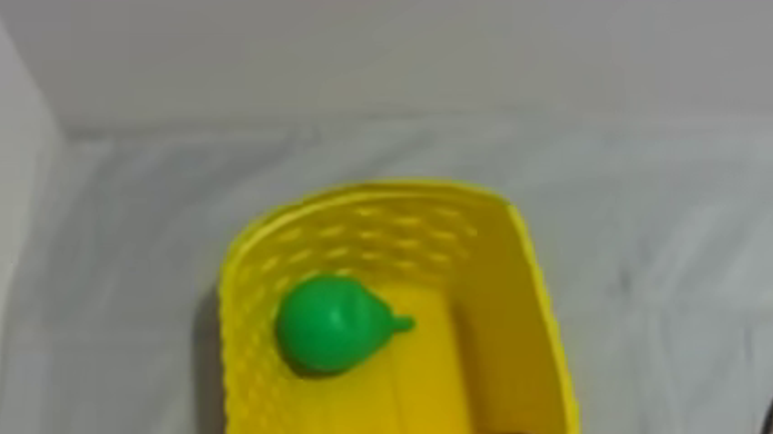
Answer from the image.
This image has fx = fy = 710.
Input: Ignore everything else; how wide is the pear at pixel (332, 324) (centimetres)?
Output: Roughly 7.7 cm.
